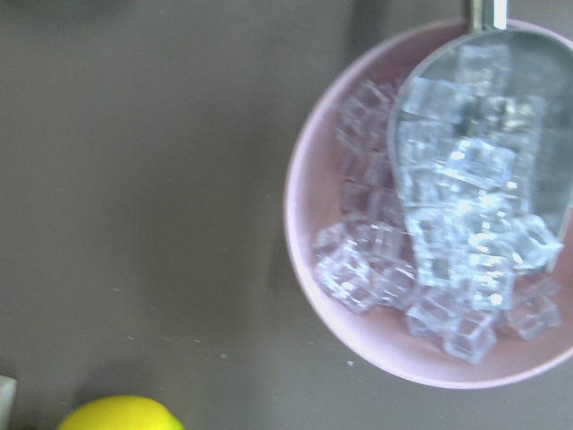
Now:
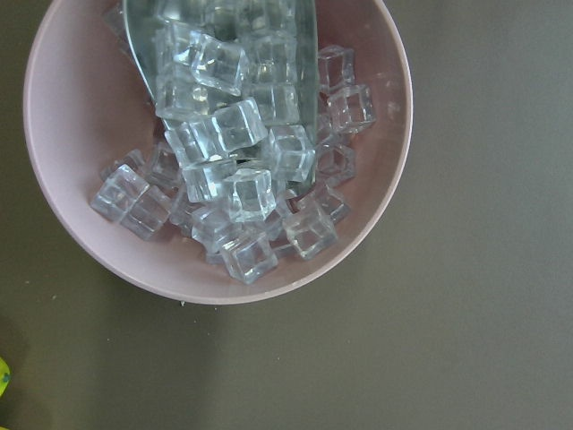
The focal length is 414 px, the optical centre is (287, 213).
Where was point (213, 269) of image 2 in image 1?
[420, 342]
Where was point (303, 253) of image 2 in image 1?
[522, 334]
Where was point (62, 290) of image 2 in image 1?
[232, 349]
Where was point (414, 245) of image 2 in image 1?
out of view
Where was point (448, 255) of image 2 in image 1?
out of view
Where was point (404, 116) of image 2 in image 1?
out of view
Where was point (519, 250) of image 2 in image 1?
out of view
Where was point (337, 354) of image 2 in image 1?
[497, 413]
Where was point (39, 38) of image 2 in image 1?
[305, 132]
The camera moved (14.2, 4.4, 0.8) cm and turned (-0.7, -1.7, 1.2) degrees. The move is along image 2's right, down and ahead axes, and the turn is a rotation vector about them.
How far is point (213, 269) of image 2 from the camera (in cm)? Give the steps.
Match in image 1: (420, 342)
Lens distortion: small
Without the rotation = (420, 342) rotated by (0.7, 1.7, -1.2) degrees = (436, 335)
Shift in x = 436 - 213 = 223 px
Pixels from centre = 436 - 287 = 149 px
Depth = (focal length * move right - pixels from centre * move ahead) / shift = (414 * 14.2 - 149 * 0.8) / 223 = (5878.8 - 119.2) / 223 = 5759.6 / 223 = 25.8 cm
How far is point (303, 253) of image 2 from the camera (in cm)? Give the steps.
Match in image 1: (522, 334)
Lens distortion: small
Without the rotation = (522, 334) rotated by (0.7, 1.7, -1.2) degrees = (540, 325)
Shift in x = 540 - 303 = 237 px
Pixels from centre = 540 - 287 = 253 px
Depth = (focal length * move right - pixels from centre * move ahead) / shift = (414 * 14.2 - 253 * 0.8) / 237 = (5878.8 - 202.4) / 237 = 5676.4 / 237 = 24.0 cm
